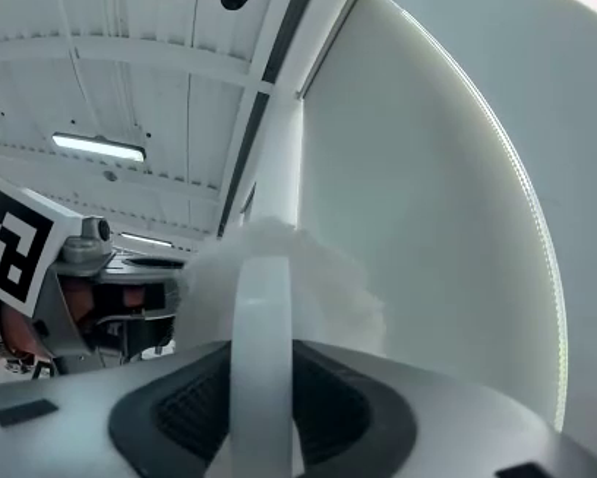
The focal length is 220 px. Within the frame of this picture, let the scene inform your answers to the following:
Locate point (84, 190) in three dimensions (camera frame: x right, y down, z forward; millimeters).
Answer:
(-3878, -860, 2891)

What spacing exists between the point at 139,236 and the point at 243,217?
3.029 meters

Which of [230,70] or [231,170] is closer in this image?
[230,70]

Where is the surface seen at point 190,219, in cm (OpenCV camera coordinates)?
(-202.3, -35.2, 386.1)

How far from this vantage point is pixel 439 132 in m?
0.340

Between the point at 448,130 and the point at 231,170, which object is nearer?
the point at 448,130

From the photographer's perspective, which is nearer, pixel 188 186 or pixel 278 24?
pixel 278 24

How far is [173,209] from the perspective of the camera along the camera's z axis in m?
3.521

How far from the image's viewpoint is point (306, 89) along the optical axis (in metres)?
1.221

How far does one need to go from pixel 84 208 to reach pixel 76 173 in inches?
63.07

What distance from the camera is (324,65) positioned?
1.017m

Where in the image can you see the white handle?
(261,358)

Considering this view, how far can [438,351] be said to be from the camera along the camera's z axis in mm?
273

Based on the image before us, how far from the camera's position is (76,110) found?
142.7 cm

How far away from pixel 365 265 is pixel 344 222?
0.499ft

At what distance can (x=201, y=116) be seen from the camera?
177.6 cm

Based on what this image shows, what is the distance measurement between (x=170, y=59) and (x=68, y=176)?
3.264 meters

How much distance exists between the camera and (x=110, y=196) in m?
3.106
